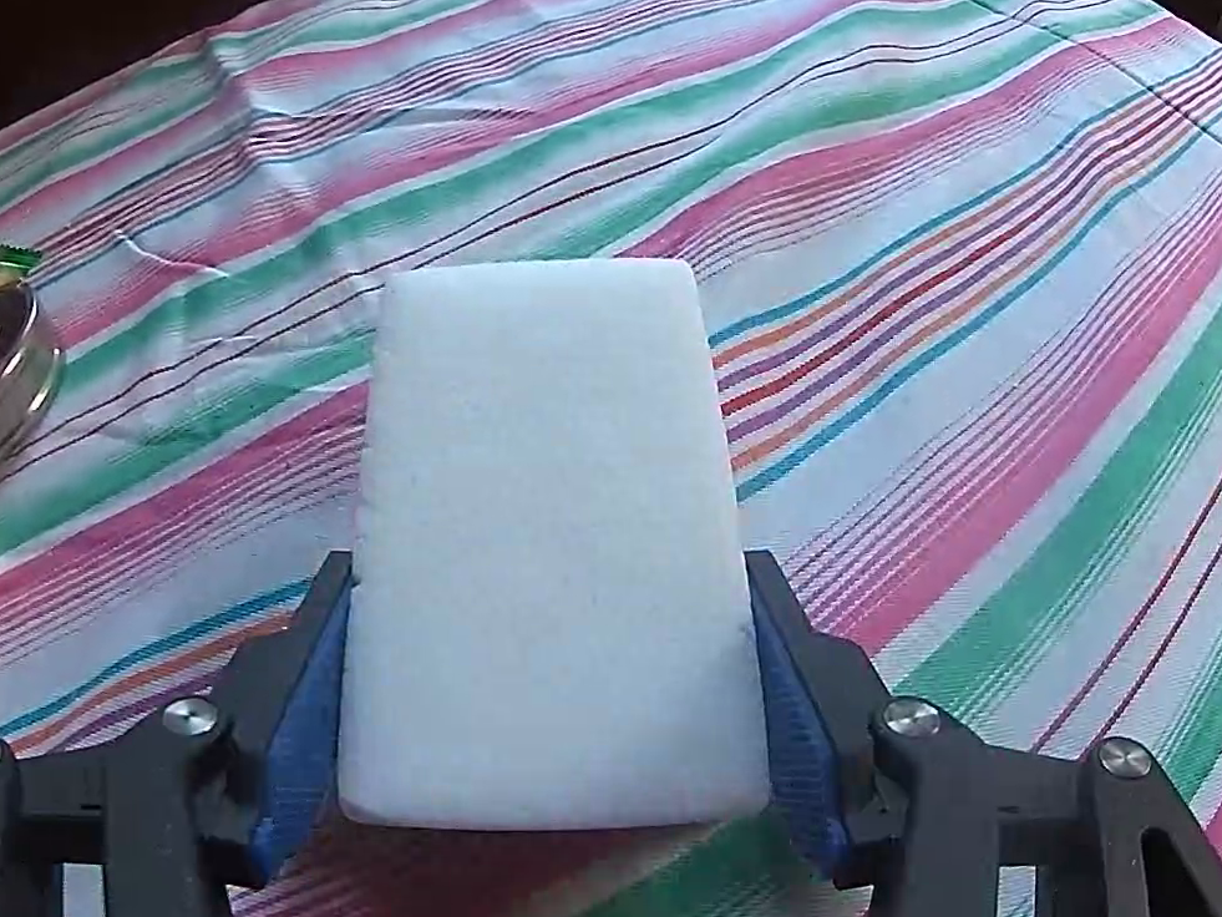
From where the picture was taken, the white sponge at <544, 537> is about 10.7 centimetres away.
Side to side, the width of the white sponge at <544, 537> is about 5.6 centimetres.
